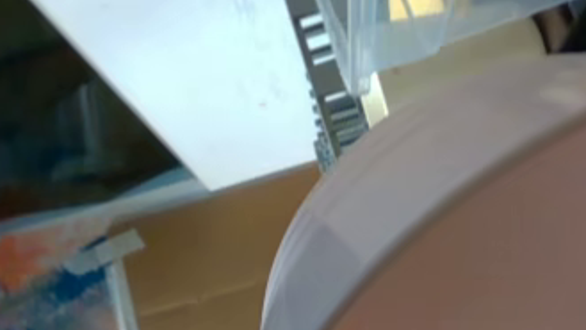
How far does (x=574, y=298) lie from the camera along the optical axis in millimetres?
132

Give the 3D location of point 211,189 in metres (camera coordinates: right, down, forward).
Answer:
(-0.184, 0.056, 1.271)

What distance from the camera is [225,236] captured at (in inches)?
48.89

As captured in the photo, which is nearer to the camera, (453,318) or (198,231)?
(453,318)

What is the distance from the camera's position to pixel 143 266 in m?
1.225

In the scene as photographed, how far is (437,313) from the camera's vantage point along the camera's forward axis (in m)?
0.133

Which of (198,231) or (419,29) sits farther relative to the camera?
(198,231)

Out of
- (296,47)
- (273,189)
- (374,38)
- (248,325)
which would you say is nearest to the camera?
(374,38)

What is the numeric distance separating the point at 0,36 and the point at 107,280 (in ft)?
1.856

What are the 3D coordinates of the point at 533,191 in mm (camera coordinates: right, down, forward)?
(48, 6, 119)

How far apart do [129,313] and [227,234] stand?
26.7 centimetres

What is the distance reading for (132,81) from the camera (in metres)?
0.796

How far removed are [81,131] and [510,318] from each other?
1.250 meters

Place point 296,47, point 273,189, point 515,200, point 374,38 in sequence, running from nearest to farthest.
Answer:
point 515,200 → point 374,38 → point 296,47 → point 273,189

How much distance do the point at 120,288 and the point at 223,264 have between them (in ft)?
0.750

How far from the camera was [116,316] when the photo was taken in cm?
121.7

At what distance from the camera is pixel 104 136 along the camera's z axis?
1.267 m

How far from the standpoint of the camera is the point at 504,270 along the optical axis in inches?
5.16

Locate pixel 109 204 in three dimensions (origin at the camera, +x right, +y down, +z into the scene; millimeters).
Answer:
(-413, 88, 1266)

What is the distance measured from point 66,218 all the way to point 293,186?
1.681 feet

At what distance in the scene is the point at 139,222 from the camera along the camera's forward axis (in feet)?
4.117

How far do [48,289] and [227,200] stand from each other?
17.42 inches

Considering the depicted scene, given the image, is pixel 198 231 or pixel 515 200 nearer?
pixel 515 200
